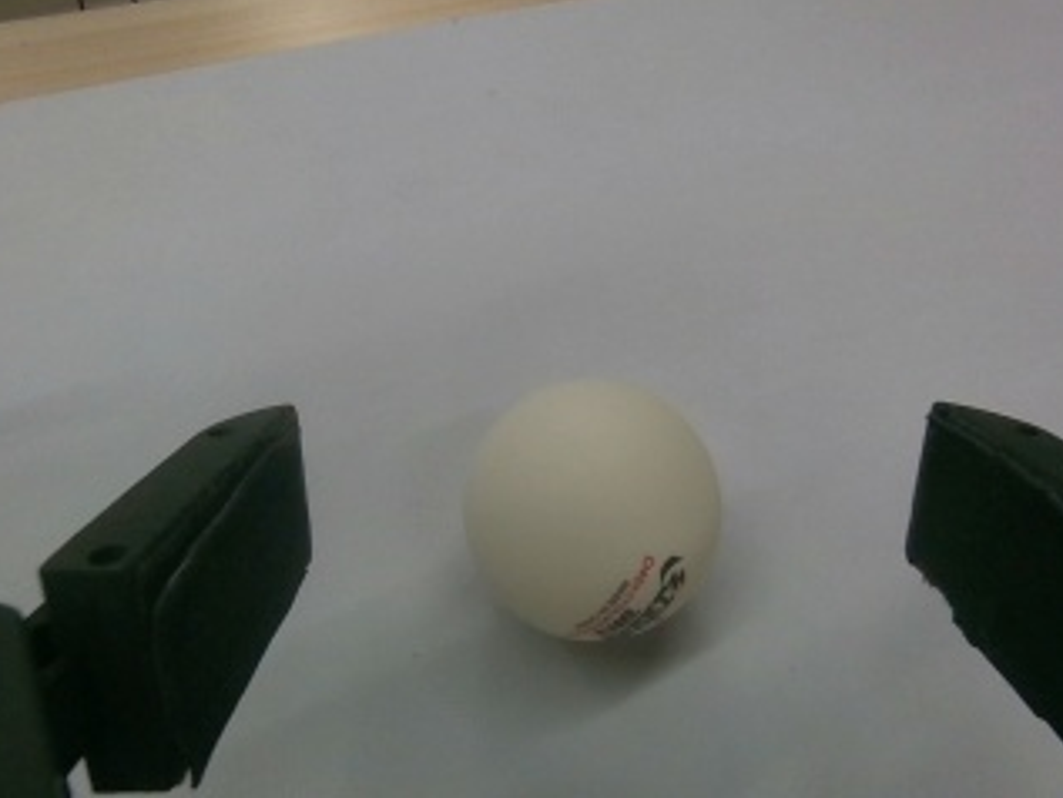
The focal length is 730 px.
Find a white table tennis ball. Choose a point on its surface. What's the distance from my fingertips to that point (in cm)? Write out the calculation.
Where the fingertips would meet: at (595, 444), depth ≈ 11.4 cm
White table tennis ball: at (595, 491), depth ≈ 10.0 cm
Forward = object depth - fingertip depth = 10.0 - 11.4 = -1.4 cm
Right of the fingertips ≈ -0.1 cm
Down from the fingertips ≈ 0.6 cm
Straight-line distance = √(forward² + right² + down²) = √((-1.4)² + (-0.1)² + 0.6²) = 1.5 cm
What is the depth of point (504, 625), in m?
0.12
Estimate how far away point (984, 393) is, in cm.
15.8
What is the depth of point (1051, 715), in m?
0.07
